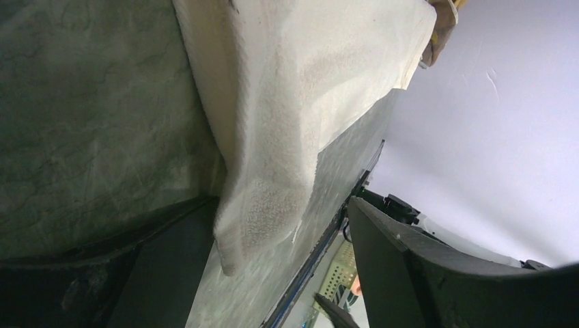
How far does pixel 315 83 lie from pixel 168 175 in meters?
0.11

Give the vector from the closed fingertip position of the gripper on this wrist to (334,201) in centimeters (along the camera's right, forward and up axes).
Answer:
(8.3, 34.9, -4.2)

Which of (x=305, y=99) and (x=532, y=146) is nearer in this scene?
(x=305, y=99)

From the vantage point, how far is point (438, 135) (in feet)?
2.76

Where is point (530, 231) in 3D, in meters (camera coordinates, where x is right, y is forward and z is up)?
(0.690, 0.830, -0.186)

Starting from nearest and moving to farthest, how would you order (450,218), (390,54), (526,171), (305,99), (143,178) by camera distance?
(143,178), (305,99), (390,54), (526,171), (450,218)

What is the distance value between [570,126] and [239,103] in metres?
0.91

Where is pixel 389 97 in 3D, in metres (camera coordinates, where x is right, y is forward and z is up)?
(0.215, 0.628, 0.146)

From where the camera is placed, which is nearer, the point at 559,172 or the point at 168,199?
the point at 168,199

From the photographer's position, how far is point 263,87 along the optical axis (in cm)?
10.0

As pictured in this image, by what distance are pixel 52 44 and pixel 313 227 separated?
39.0 centimetres

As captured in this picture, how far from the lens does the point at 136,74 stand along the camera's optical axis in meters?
0.08

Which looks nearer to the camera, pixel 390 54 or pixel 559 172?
pixel 390 54

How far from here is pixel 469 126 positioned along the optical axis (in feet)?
2.61

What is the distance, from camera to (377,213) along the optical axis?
0.11m

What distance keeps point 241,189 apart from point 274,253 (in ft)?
0.60

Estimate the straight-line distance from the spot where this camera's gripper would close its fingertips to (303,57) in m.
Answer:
0.08

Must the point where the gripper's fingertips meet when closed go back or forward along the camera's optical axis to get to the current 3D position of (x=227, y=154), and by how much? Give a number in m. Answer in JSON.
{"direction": "back", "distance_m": 0.030}

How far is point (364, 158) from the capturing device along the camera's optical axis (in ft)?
2.11

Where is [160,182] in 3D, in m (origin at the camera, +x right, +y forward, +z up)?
(-0.048, 0.110, -0.006)

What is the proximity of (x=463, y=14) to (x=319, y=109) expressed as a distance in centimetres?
71.4

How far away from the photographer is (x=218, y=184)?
0.15m

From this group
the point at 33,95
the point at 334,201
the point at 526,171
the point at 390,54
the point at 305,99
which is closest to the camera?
the point at 33,95

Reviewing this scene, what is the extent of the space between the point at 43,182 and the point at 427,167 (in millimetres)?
955

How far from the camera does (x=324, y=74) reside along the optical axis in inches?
7.58

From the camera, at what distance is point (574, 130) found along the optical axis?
0.69 m

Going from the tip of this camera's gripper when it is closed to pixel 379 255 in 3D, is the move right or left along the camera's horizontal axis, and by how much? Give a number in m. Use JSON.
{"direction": "right", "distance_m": 0.037}
